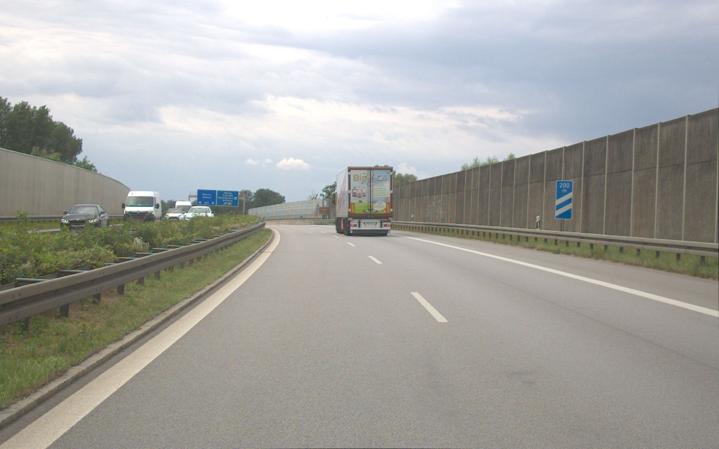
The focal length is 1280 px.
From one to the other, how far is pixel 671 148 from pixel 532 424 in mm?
32487

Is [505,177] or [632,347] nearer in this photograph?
[632,347]

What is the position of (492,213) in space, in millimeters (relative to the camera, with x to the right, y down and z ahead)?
(8217, -364, 77884)

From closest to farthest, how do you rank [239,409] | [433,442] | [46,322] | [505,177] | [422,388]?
[433,442] < [239,409] < [422,388] < [46,322] < [505,177]

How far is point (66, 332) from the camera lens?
1350cm

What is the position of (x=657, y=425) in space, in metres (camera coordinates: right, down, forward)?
(2.11, 1.44, 9.03)

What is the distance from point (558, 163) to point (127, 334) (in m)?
46.6

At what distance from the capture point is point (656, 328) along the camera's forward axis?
53.1 feet

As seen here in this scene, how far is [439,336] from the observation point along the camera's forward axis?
15.2 meters

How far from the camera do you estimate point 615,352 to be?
13472 mm

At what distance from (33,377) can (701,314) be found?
11064 millimetres

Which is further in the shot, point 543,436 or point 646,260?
point 646,260

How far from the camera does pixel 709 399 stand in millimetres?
10209

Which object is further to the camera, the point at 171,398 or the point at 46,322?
the point at 46,322

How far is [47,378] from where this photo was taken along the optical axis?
33.2 ft

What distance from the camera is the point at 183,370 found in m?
11.9

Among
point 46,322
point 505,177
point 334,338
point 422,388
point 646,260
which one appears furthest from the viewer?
point 505,177

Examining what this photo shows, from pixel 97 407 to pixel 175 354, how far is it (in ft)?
11.6

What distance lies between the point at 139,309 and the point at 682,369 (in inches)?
286

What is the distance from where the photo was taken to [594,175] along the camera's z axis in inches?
2021

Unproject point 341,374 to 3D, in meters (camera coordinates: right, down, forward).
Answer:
(-0.14, 1.42, 11.81)

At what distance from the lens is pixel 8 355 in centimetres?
1141

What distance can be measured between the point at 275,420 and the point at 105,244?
10.0 metres
